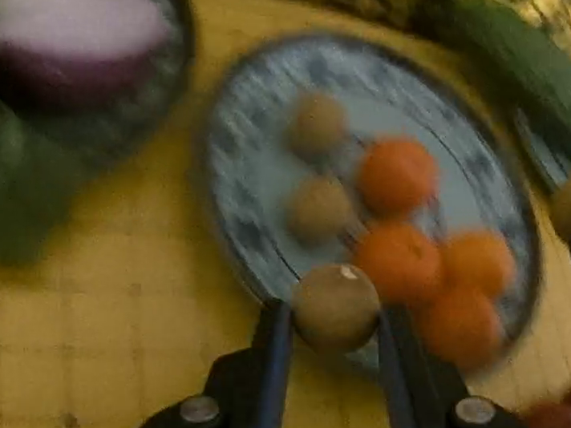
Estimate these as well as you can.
To close the gap between the round brown fruit at (334, 302) and the sheeny onion by moving only the round brown fruit at (334, 302), which way should the arm slide it in the image, left or right?
left
To slide the round brown fruit at (334, 302) horizontally in the image until it touches the sheeny onion, which way does the round brown fruit at (334, 302) move, right or left?
left
Which side border of the image, left or right, has less space between it and the blue patterned plate at (387, 96)?
right
